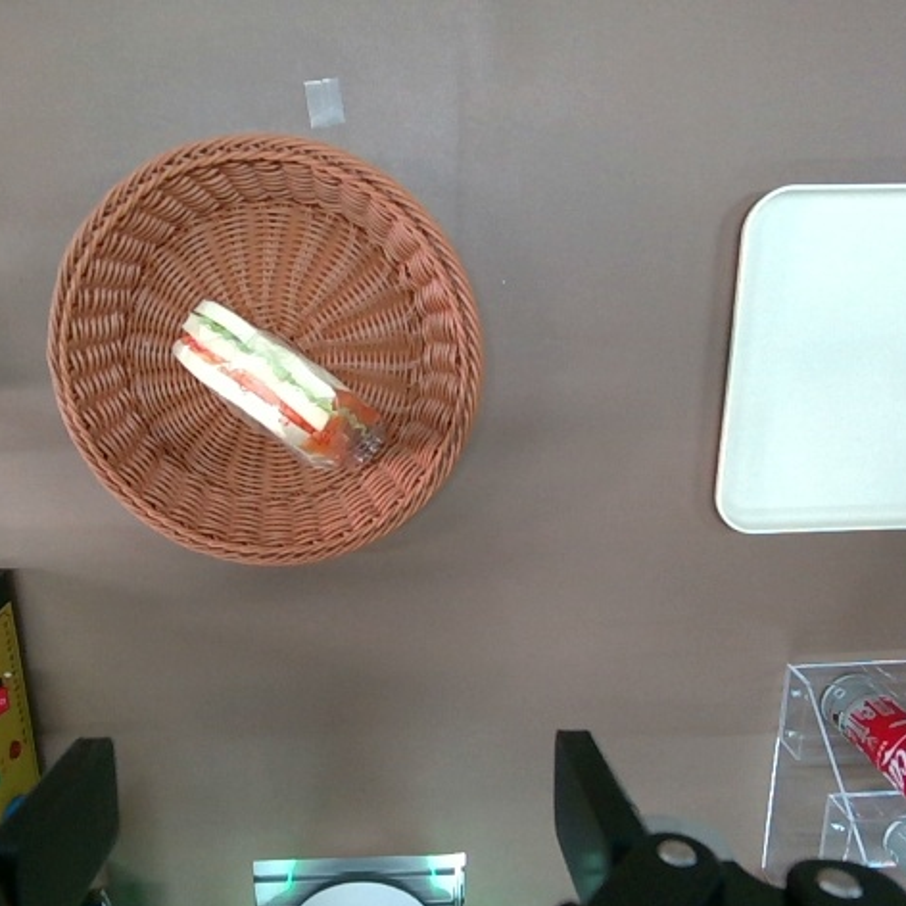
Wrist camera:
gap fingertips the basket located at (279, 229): 17in
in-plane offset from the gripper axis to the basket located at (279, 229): left 2in, then up 6in
